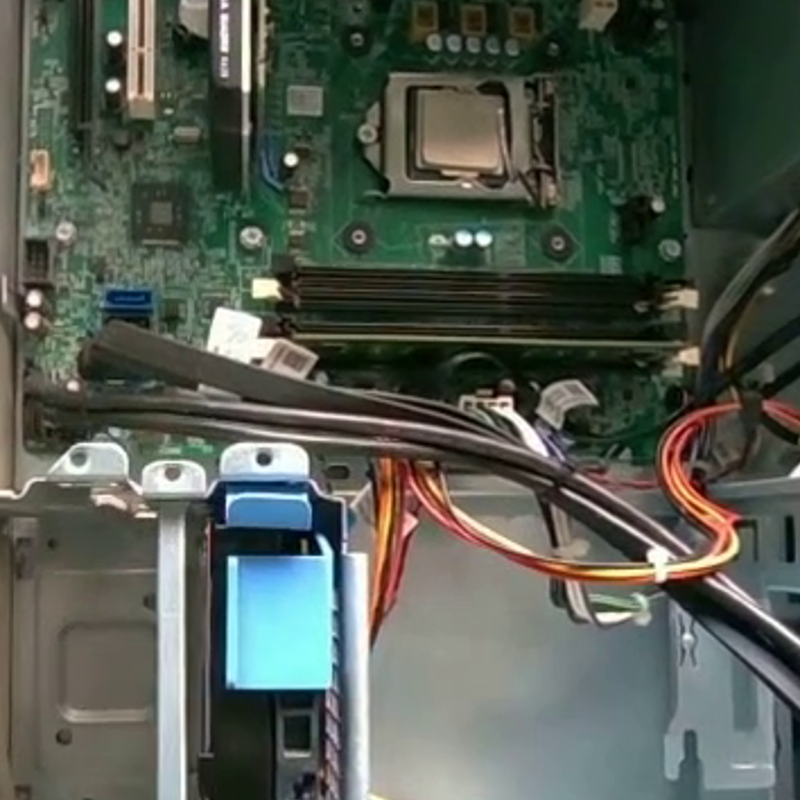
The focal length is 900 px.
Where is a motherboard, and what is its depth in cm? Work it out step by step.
Pixel: (392, 148)
Opposite edges: (25, 184), (683, 184)
Size in the image = 683 − 25 = 658 px
Physical size ≈ 24.4 cm
Distance from the camera = focal length × physical size ÷ size in the image = 900 × 24.4 ÷ 658 = 33.4 cm
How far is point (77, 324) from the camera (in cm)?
31.3
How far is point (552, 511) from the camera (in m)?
0.274
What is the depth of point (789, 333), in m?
0.321
